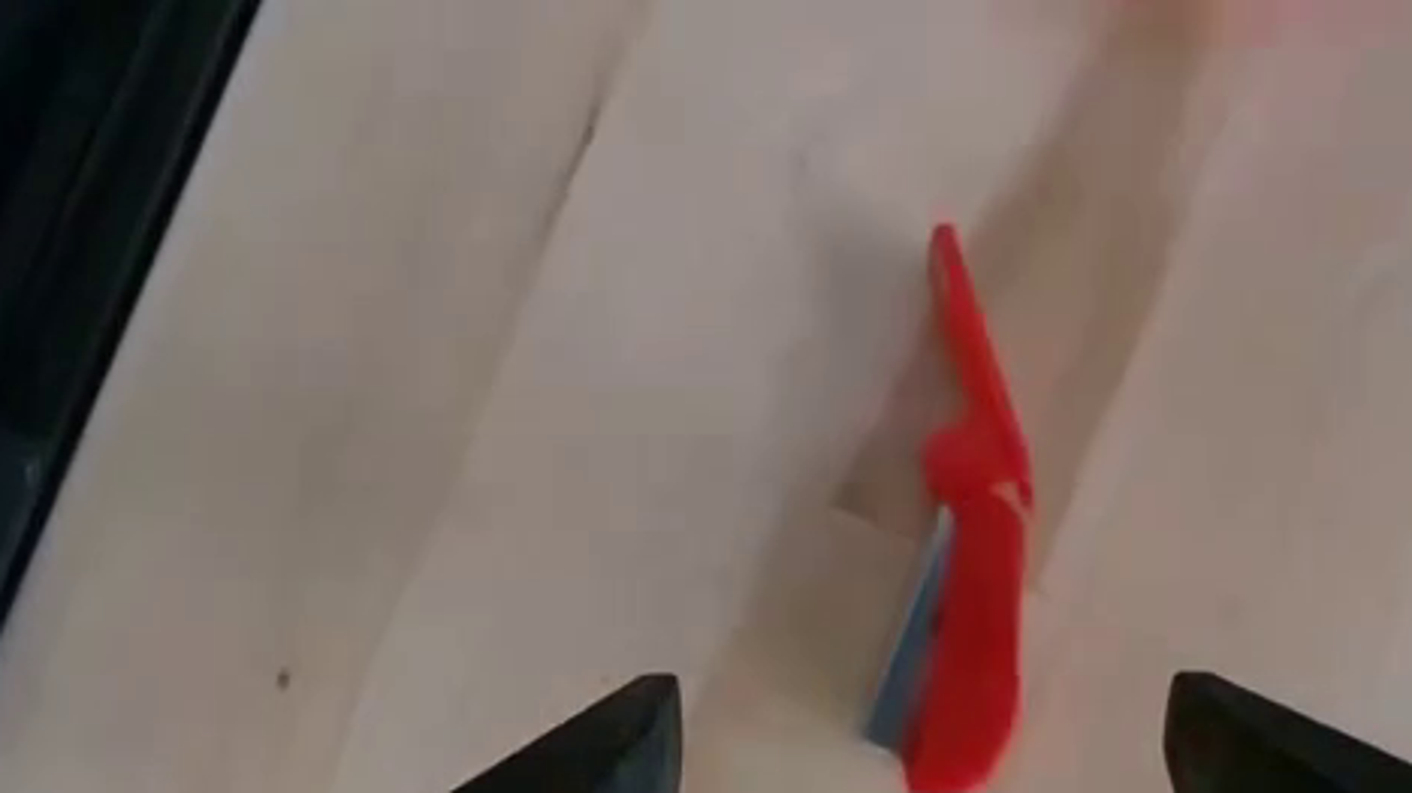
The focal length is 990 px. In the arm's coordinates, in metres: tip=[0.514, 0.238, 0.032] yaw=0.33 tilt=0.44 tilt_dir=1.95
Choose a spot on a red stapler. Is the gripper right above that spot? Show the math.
Red stapler: at (963, 529)
Where the gripper would land: (935, 694)
Gap right in the image ~ 0.004 m
Gap up in the image ~ 0.021 m
Image right, in the arm's axes = (cos(yaw), sin(yaw)) = (cos(0.33), sin(0.33)) = (0.946, 0.324)
Image up, in the arm's axes = (-sin(yaw), cos(yaw)) = (-0.324, 0.946)
Move = gap right * image right + gap up * image up = 0.004 * (0.946, 0.324) + 0.021 * (-0.324, 0.946) = (-0.003, 0.021) m
Goal = tip + move = (0.514, 0.238) + (-0.003, 0.021) = (0.511, 0.259) m
Length of the move = sqrt((-0.003)**2 + 0.021**2) = 0.021 m
Lined up (within 0.02 m)? 0.021 >= 0.02, so no
